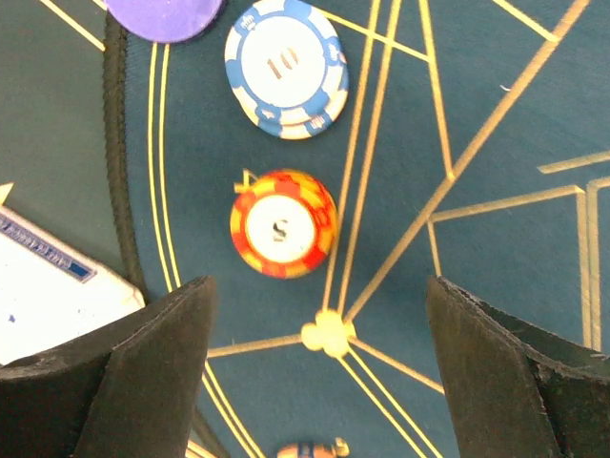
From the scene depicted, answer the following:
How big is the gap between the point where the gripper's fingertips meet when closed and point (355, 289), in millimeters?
39

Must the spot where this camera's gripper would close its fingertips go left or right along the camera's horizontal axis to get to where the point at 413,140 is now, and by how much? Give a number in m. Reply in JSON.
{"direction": "right", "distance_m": 0.037}

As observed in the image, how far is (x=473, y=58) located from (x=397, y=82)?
0.027 m

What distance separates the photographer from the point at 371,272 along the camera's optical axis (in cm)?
17.9

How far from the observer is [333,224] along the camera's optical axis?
0.163 metres

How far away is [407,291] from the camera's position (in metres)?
0.180

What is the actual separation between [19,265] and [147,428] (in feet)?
0.416

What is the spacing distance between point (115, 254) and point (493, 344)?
167 mm

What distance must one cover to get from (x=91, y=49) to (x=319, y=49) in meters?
0.092

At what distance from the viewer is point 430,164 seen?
16.0 cm

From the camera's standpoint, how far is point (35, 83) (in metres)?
0.172

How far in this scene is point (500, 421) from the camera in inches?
3.40

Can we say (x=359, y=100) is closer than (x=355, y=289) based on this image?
Yes

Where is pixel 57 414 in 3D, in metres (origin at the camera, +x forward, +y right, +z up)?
(0.062, -0.036, -0.027)

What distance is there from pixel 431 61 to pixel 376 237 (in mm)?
70

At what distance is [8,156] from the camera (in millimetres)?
185

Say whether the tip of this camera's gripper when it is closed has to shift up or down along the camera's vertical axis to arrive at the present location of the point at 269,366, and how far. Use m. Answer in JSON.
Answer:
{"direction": "down", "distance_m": 0.040}

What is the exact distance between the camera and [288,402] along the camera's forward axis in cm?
21.0

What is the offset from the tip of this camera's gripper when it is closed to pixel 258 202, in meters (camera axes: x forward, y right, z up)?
(0.011, -0.022, 0.038)

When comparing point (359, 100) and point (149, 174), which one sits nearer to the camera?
point (359, 100)

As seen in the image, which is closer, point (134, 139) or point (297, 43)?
point (297, 43)

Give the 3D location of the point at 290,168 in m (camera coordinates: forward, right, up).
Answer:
(0.167, -0.006, 0.024)

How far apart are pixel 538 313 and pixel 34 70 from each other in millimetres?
233

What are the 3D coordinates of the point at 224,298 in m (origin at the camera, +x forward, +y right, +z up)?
(0.193, -0.037, -0.032)

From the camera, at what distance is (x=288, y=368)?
0.203 meters
